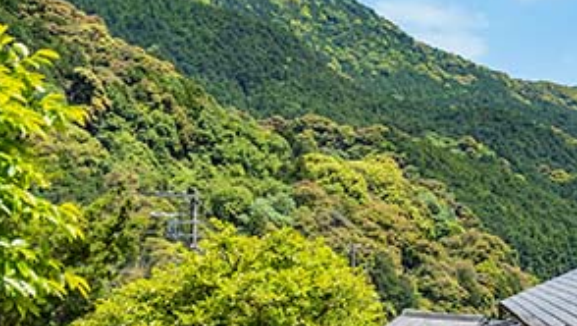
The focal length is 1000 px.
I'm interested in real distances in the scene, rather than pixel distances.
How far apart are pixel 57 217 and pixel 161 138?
221 feet

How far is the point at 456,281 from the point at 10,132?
66566 millimetres

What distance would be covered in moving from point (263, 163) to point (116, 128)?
13.3 metres

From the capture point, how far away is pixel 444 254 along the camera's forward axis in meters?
73.5

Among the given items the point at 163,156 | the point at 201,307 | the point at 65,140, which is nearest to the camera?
the point at 201,307

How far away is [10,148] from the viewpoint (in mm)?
5738

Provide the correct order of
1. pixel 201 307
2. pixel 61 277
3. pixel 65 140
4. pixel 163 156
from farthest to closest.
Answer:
pixel 163 156, pixel 65 140, pixel 201 307, pixel 61 277

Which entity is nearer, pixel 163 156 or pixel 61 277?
pixel 61 277

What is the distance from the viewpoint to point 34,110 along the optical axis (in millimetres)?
5912

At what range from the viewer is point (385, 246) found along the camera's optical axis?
68493mm

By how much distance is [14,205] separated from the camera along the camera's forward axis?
568cm

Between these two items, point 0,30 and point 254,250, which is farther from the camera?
point 254,250

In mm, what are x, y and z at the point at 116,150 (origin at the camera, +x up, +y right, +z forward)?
(800, -11155, 66499)

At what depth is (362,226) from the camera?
70253 mm

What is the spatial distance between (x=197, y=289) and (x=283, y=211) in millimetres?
50969

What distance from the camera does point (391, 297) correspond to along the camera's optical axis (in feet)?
209

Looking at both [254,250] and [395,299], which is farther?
[395,299]

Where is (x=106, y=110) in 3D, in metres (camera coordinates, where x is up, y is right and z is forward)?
(3.59, -12.58, 71.14)

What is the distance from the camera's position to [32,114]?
5735 mm

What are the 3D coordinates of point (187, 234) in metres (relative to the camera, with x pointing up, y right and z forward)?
(-3.45, -4.82, 48.35)

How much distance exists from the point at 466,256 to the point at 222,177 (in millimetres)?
19967

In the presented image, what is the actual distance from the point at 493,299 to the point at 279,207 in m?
16.8

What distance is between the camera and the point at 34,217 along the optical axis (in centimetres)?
593
